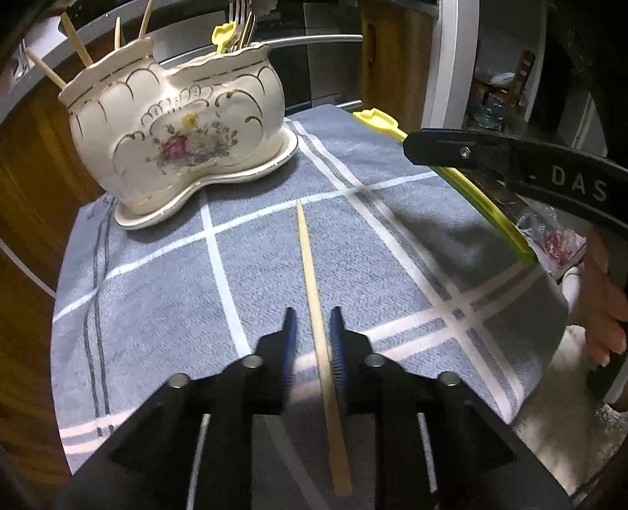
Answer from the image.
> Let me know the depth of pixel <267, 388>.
I'd estimate 6.9 centimetres.
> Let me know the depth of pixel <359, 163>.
I'd estimate 21.2 centimetres.
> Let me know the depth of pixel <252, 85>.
I'd estimate 12.9 centimetres.
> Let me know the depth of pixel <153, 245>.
I'd estimate 17.3 centimetres.
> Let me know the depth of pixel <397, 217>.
I'd estimate 16.9 centimetres.
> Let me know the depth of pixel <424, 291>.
I'd estimate 13.4 centimetres.
